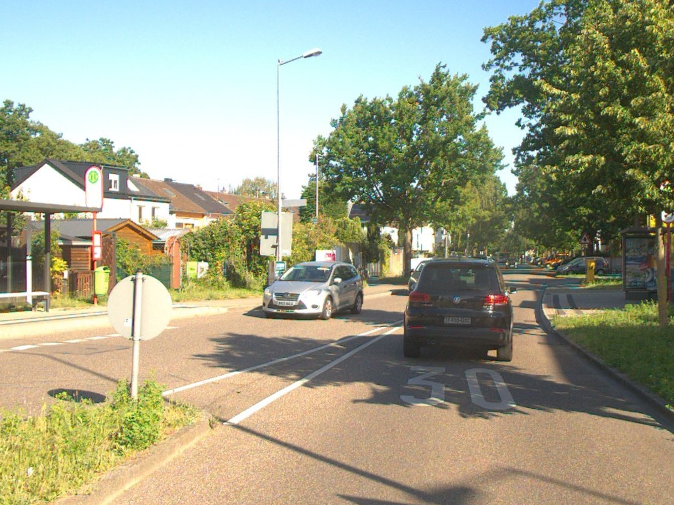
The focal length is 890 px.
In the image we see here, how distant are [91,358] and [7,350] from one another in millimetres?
1750

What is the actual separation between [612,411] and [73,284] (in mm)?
19051

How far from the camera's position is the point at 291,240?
3465 cm

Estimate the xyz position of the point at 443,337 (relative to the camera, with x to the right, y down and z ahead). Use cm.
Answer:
(171, 131, 1428)

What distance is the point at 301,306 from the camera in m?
23.5

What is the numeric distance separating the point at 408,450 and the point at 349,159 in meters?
52.9

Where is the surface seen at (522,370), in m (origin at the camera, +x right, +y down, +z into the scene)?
(2.76, 1.67, 13.16)

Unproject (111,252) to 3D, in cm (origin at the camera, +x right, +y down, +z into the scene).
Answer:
(-610, 1, 2435)

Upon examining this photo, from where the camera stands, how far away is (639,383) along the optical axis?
11916 mm

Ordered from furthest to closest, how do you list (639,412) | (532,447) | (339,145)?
(339,145) → (639,412) → (532,447)

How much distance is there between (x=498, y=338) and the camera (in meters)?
14.0

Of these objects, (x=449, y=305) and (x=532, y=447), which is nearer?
(x=532, y=447)

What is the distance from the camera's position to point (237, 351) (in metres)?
14.9

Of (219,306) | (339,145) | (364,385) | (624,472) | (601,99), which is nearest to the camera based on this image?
(624,472)

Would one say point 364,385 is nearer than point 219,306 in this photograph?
Yes

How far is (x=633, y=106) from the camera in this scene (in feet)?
54.4

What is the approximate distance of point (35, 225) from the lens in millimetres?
23958

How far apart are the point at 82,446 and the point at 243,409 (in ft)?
9.55

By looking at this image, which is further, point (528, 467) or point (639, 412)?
point (639, 412)

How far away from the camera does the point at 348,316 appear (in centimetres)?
2403

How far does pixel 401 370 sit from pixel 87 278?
15.8 meters

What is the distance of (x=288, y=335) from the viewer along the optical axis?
59.6 feet

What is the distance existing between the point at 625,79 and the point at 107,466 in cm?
1429
